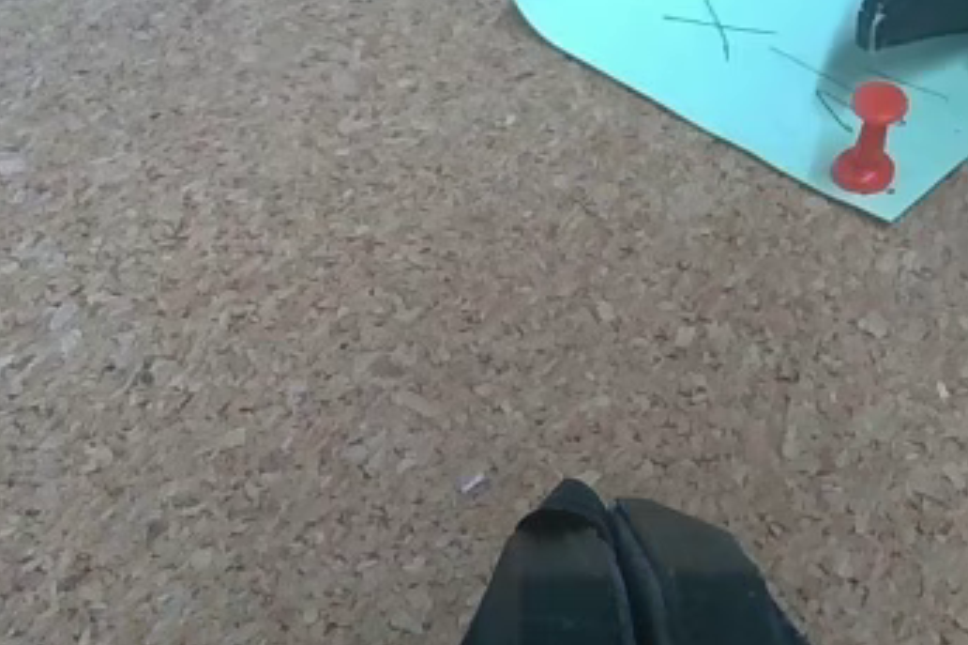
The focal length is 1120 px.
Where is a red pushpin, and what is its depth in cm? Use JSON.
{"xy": [865, 164], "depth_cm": 14.3}
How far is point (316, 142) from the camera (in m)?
0.147
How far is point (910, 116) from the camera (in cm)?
15.5
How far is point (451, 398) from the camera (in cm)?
12.0
